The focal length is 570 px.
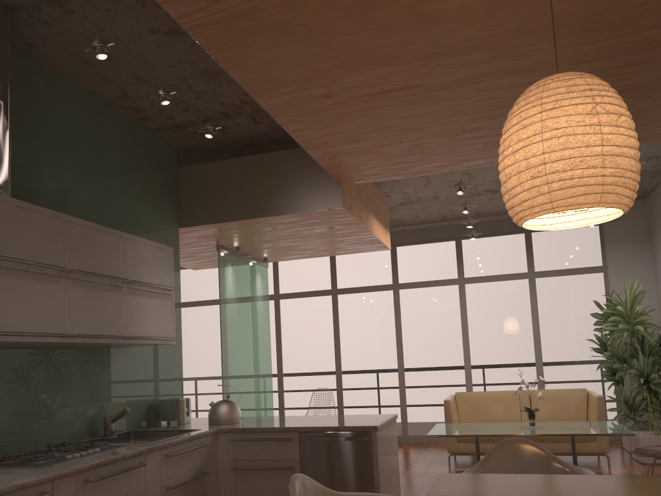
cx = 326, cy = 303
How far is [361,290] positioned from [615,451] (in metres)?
4.24

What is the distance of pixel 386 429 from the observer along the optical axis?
4.14m

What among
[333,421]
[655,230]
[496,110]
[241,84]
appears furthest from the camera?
[655,230]

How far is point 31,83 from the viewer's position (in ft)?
12.0

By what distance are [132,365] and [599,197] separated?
12.1 ft

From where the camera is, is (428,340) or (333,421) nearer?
(333,421)

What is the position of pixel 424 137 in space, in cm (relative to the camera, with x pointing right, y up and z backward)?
(65, 110, -378)

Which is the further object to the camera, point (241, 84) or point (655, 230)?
point (655, 230)

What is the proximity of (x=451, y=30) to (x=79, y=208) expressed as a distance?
2.76 metres

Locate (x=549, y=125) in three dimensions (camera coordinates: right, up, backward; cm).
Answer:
(65, 52, -166)

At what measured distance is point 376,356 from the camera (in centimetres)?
907

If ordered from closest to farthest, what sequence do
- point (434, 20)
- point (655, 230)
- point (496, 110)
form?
point (434, 20), point (496, 110), point (655, 230)

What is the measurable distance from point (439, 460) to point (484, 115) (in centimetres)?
492

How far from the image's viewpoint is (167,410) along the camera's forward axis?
459cm

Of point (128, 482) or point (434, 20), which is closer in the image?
point (434, 20)

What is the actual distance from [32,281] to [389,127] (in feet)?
7.46

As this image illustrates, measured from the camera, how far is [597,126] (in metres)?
1.62

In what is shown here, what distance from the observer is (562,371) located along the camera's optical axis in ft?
27.0

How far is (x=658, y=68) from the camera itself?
2.99 m

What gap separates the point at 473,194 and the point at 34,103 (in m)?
5.34

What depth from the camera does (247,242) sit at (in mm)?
5995

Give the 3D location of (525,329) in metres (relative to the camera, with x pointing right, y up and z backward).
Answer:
(2.94, -0.39, -8.44)

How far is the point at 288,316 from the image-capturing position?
957cm
